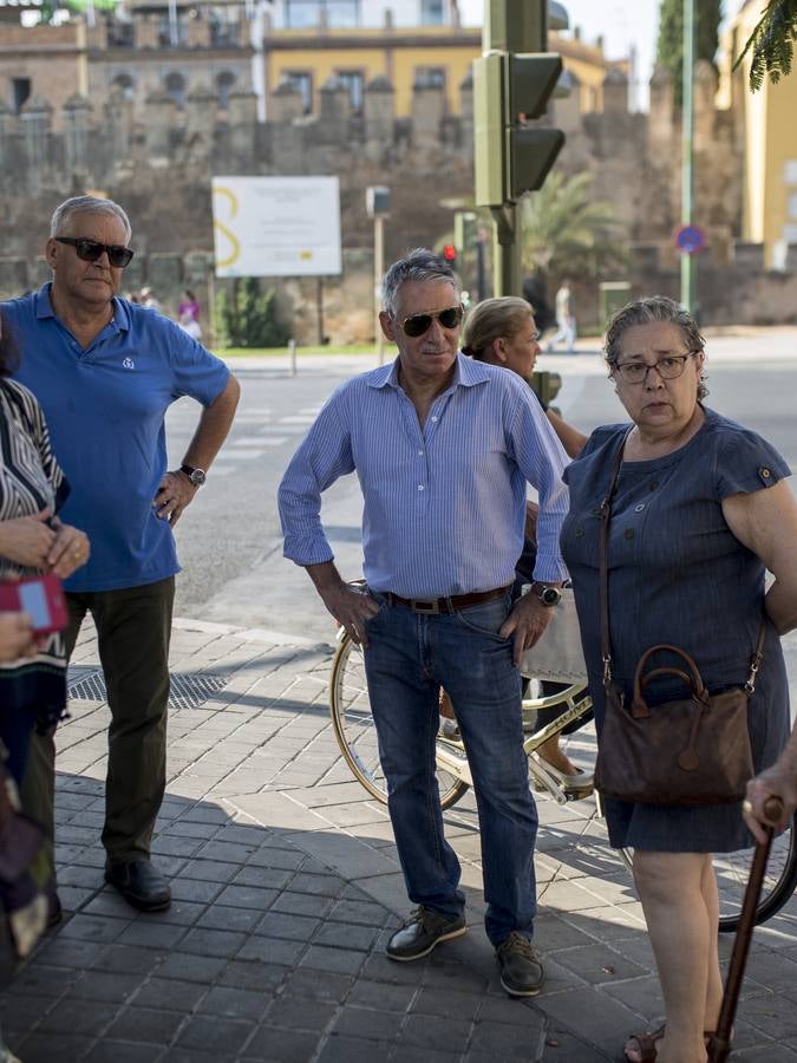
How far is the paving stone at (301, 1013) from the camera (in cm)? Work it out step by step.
Edge pixels: (254, 1004), (336, 1022)
Actual size ≈ 22.1 cm
Size in pixels = √((336 − 254)² + (1022 − 1004)²) = 84 px
Focal length ≈ 1430 px
Depth = focal length × actual size / size in pixels = 1430 × 22.1 / 84 = 376.2 cm
